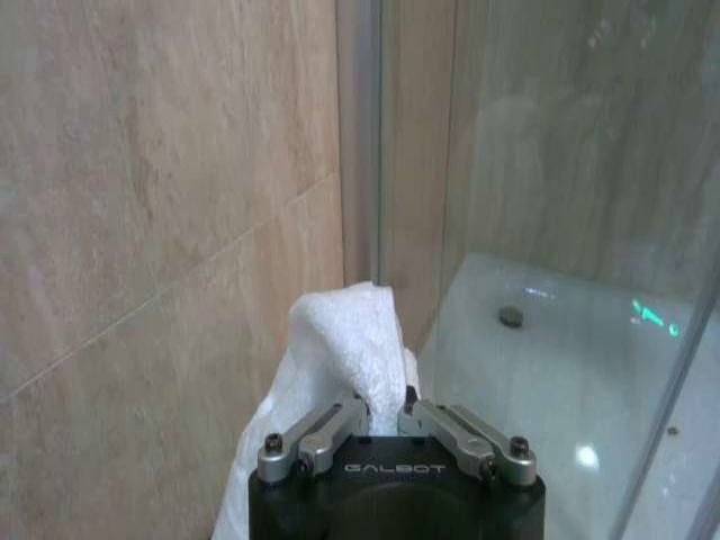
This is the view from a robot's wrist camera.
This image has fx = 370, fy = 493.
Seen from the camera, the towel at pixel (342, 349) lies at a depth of 0.16 m.
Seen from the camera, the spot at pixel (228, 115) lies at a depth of 0.28 m.
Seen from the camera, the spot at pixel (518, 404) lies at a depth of 0.47 m.
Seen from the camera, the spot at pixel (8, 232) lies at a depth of 0.18 m.
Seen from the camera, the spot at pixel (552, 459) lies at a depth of 0.44 m.
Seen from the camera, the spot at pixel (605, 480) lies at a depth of 0.42 m.
